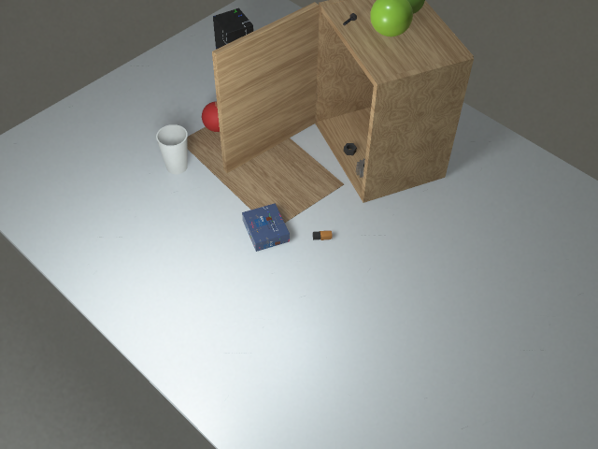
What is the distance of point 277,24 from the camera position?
4.808 ft

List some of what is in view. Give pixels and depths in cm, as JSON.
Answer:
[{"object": "cup", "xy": [174, 148], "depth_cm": 158.7}]

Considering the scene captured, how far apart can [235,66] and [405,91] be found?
33.3 centimetres

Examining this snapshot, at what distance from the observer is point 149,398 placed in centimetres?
217.5

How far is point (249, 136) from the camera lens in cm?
162.9

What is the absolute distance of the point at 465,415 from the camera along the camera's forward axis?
1311 millimetres

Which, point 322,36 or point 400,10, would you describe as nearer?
point 400,10

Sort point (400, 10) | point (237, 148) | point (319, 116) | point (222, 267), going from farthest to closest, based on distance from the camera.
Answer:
point (319, 116) → point (237, 148) → point (222, 267) → point (400, 10)

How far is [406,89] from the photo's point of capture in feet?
4.583

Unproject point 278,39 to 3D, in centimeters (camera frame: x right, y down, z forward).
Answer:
(-4.0, -36.9, 149.4)

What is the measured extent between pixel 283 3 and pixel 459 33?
1434mm

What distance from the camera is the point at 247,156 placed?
5.477ft

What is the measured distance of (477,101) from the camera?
9.831ft

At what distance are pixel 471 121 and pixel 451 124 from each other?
0.272 m

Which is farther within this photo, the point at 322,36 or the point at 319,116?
the point at 319,116

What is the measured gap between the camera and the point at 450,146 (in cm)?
158.5

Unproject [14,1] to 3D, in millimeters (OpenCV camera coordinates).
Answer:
(-1288, -1009, 3383)

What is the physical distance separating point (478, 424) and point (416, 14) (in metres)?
0.793
